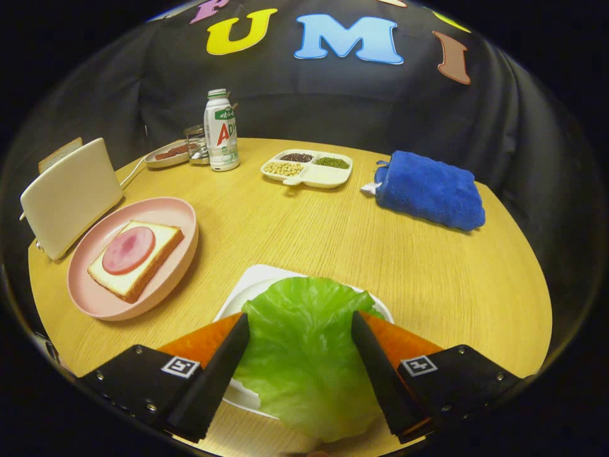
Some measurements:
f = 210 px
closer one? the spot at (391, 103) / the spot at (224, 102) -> the spot at (224, 102)
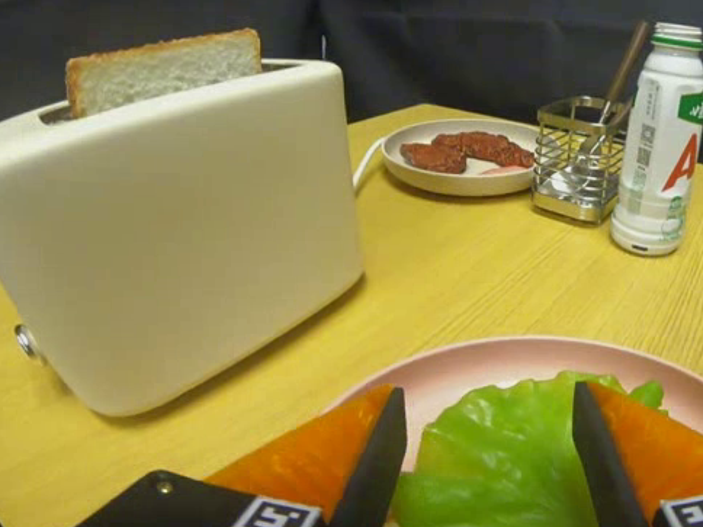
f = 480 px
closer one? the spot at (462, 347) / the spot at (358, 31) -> the spot at (462, 347)
